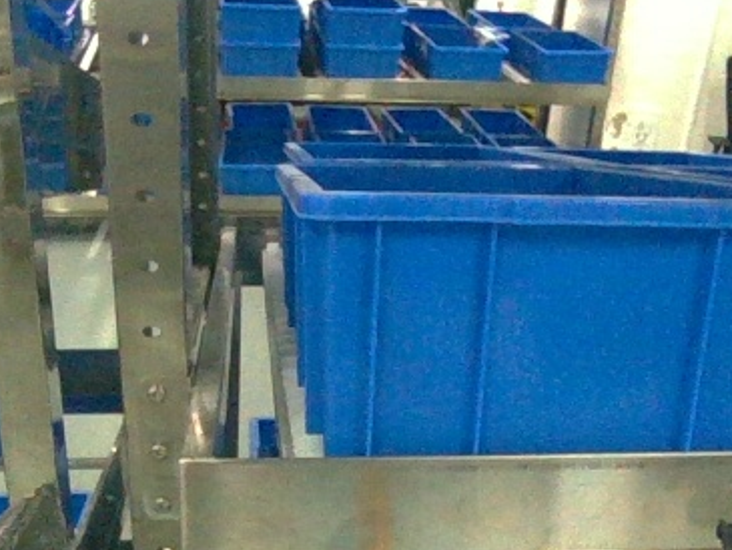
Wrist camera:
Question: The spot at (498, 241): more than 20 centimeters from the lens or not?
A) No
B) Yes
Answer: B

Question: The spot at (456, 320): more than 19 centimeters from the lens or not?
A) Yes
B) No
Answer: A

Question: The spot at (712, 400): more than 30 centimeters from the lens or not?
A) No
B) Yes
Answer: B

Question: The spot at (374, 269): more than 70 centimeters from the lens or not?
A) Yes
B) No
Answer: B

